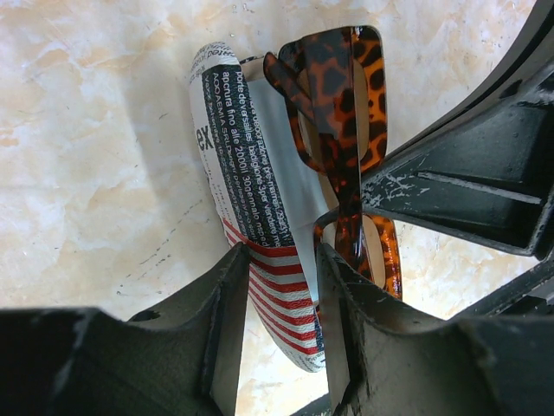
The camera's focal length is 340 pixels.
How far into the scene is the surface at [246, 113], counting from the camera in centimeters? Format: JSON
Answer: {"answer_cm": 12.8}
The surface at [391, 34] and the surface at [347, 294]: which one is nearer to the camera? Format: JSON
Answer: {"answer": "surface at [347, 294]"}
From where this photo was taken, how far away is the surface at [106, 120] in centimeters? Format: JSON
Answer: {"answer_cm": 17.3}
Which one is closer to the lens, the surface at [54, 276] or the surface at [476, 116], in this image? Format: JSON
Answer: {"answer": "surface at [476, 116]"}
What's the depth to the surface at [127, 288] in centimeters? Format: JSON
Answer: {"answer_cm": 18.4}
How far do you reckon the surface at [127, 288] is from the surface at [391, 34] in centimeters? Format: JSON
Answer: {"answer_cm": 24.3}
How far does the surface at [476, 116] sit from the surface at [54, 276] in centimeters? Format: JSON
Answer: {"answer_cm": 20.7}
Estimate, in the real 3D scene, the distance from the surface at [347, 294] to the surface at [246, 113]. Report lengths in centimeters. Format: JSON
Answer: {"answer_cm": 7.7}
